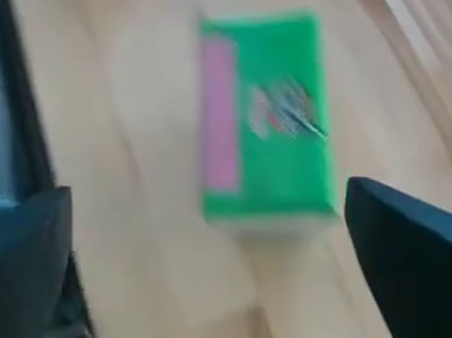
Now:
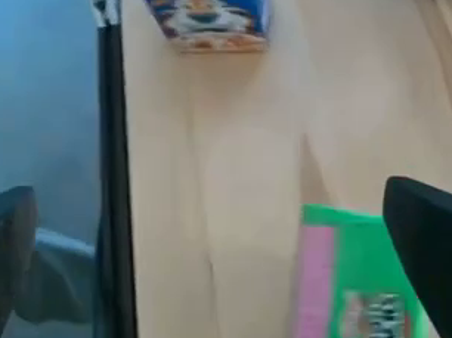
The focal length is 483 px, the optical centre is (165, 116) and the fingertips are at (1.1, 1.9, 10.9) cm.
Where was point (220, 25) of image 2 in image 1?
out of view
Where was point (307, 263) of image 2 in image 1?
[211, 75]
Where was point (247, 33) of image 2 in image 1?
out of view
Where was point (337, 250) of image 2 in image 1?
[238, 57]
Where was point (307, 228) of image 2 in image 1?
[207, 46]
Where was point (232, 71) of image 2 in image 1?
out of view
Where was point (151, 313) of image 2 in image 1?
[80, 202]
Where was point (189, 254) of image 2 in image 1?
[107, 145]
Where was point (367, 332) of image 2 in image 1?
[277, 122]
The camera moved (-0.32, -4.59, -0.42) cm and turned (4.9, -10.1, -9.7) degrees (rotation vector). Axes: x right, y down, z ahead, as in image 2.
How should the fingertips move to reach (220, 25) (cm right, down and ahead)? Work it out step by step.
Same point in image 1: out of view, so can't triangulate
Depth ≈ 32.8 cm
Right of the camera = (x - centre x) × depth / focal length = (220 - 165) × 32.8 / 483 = 3.7 cm
Down from the camera = (y - centre y) × depth / focal length = (25 - 116) × 32.8 / 483 = -6.2 cm
From the fingertips = (right, down, depth) - fingertips = (3.7, -6.2, 32.8) - (1.1, 1.9, 10.9) = (2.6, -8.1, 21.9) cm
Would the fingertips close on that exact spot? no
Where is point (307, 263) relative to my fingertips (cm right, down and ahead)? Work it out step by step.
Same point in image 1: (211, 75)
Lens distortion: small
Without the rotation = (211, 75) rotated by (-4.9, 10.1, 9.7) degrees = (302, 132)
Parallax in y = 132 - 263 = -131 px
Pixels from centre = 132 - 116 = 16 px
Depth = (focal length × move down - pixels from centre × move ahead) / parallax = (483 × (-4.59) - 16 × (-0.42)) / (-131) = (-2216.97 - (-6.72)) / (-131) = -2210.25 / (-131) = 16.9 cm
Right of the camera = (x - centre x) × depth / focal length = (307 - 165) × 16.9 / 483 = 5.0 cm
Down from the camera = (y - centre y) × depth / focal length = (263 - 116) × 16.9 / 483 = 5.1 cm
From the fingertips = (right, down, depth) - fingertips = (5.0, 5.1, 16.9) - (1.1, 1.9, 10.9) = (3.9, 3.2, 6.0) cm
Would the fingertips close on that exact spot? no
